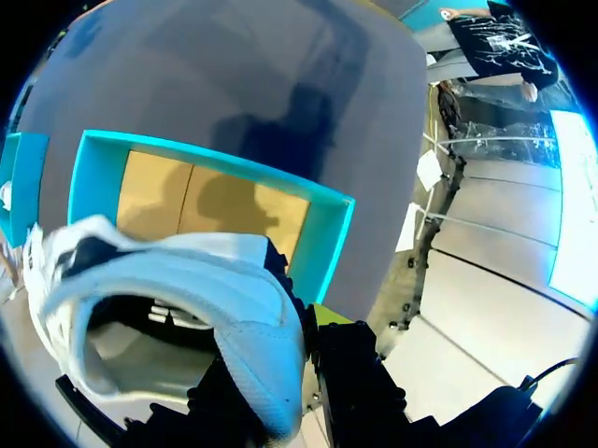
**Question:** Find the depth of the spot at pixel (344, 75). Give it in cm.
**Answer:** 31.6 cm.

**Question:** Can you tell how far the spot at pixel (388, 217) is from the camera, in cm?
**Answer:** 40.0 cm.

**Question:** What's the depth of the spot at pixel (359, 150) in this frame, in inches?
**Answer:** 14.0 in.

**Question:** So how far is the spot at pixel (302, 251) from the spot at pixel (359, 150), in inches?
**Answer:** 8.8 in.

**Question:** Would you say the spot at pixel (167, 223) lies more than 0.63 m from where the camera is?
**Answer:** Nope.

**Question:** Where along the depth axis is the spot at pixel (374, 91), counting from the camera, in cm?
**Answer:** 33.8 cm.

